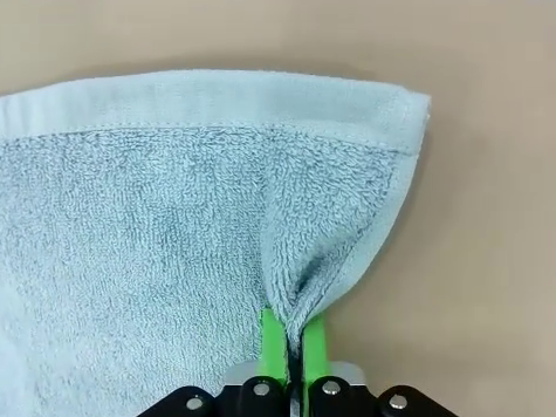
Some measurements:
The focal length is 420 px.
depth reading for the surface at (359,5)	125mm
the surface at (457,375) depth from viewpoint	155mm
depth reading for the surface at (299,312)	130mm
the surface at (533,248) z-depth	138mm
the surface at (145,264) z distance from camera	143mm
